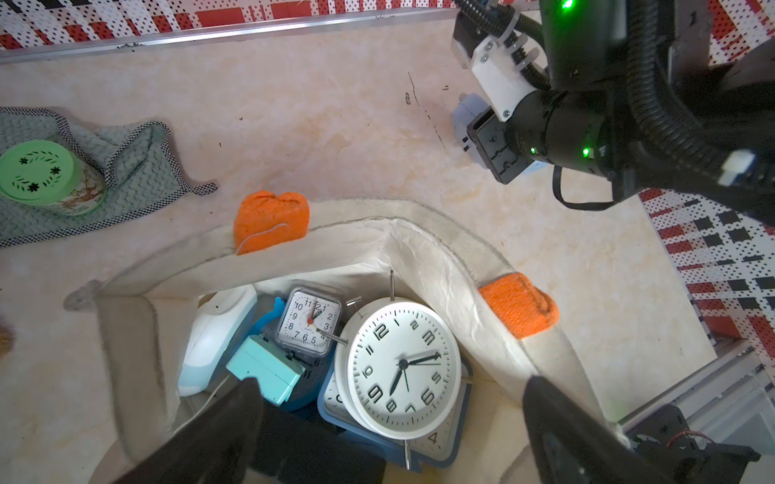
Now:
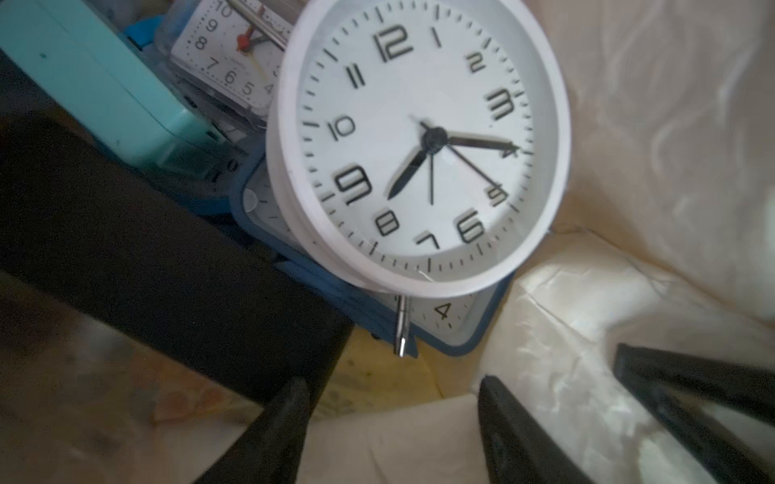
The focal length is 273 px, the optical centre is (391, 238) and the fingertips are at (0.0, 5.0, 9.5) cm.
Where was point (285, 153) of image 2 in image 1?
[349, 389]
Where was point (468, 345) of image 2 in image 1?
[450, 458]
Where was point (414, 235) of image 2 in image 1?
[403, 408]
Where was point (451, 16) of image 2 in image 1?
[401, 311]
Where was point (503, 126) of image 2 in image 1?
[432, 345]
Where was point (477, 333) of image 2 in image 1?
[454, 448]
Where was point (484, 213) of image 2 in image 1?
[432, 388]
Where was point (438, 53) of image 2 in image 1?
[398, 328]
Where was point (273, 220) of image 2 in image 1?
[336, 408]
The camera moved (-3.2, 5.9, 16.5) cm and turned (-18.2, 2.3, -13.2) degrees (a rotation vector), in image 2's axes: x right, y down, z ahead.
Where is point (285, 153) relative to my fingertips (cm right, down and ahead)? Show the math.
Match in image 1: (349, 389)
Lens distortion: small, but non-square pixels can throw off triangulation
Estimated depth ~ 7.8 cm
Right of the camera ~ -3.0 cm
Down from the camera ~ -2.3 cm
From the fingertips = (right, down, depth) - fingertips = (-3.0, -2.3, 7.8) - (0.0, 5.0, 9.5) = (-3.0, -7.3, -1.7) cm
Between the fingers? no
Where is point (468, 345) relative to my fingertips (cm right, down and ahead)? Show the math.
Match in image 1: (450, 458)
Lens distortion: small, but non-square pixels can throw off triangulation
Estimated depth ~ 15.1 cm
Right of the camera ~ 4.2 cm
Down from the camera ~ 5.5 cm
From the fingertips = (right, down, depth) - fingertips = (4.2, 5.5, 15.1) - (0.0, 5.0, 9.5) = (4.2, 0.5, 5.6) cm
Between the fingers? no
